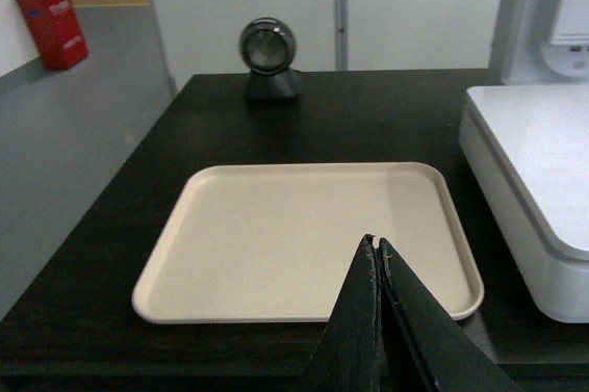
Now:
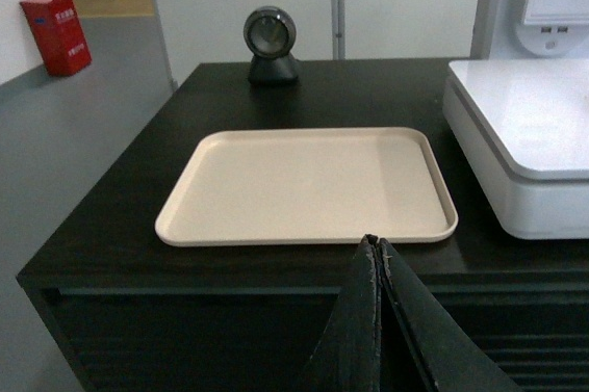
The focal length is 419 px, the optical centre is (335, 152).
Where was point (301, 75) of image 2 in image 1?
[302, 91]
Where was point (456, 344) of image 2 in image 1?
on the gripper
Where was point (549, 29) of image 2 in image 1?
[580, 48]
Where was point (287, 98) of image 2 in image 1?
[288, 119]
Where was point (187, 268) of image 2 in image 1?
[169, 353]
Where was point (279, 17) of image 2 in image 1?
[277, 29]
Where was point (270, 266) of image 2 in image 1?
[265, 351]
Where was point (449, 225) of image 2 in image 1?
[473, 297]
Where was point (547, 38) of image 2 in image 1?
[577, 58]
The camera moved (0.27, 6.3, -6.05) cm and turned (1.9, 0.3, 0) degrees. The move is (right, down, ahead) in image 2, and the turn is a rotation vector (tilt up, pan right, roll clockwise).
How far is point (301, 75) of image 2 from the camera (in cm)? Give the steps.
In image 1: (302, 91)
Lens distortion: small
Without the rotation = (302, 91) rotated by (-1.9, -0.3, 0) degrees = (300, 105)
Parallax in y = 105 − 75 = 30 px
Pixels from centre = 105 − 152 = -47 px
Depth = (focal length × move down − pixels from centre × move ahead) / parallax = (419 × 6.3 − (-47) × (-6.05)) / 30 = (2639.7 − 284.35) / 30 = 2355.35 / 30 = 78.5 cm
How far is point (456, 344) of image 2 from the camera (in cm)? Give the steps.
In image 1: it moves with the camera, so can't triangulate
Estimated depth ≈ 6.6 cm
